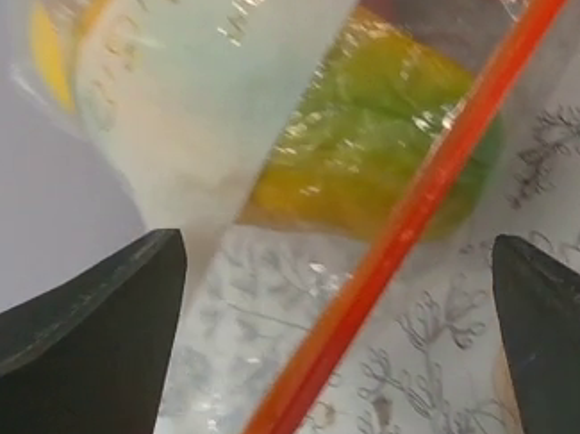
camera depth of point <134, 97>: 6 in.
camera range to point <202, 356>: 13 in.
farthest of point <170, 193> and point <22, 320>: Point <170, 193>.
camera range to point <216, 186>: 6 in.
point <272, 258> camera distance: 12 in.
